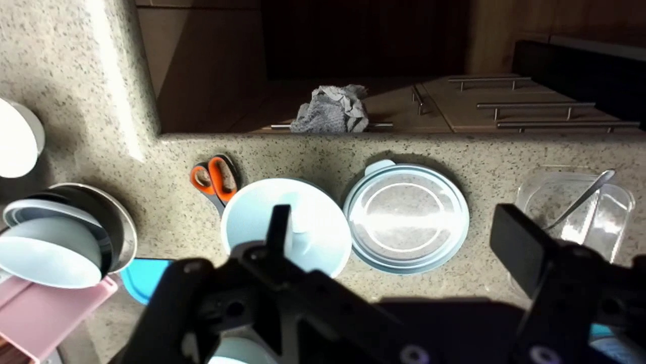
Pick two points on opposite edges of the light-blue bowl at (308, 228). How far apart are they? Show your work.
Physical size ≈ 17.7 cm
Opposite edges: (224, 209), (351, 236)
Apparent size = √((351 - 224)² + (236 - 209)²) = 130 px
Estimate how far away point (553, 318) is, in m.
0.080
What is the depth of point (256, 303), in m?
0.114
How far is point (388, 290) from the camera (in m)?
0.634
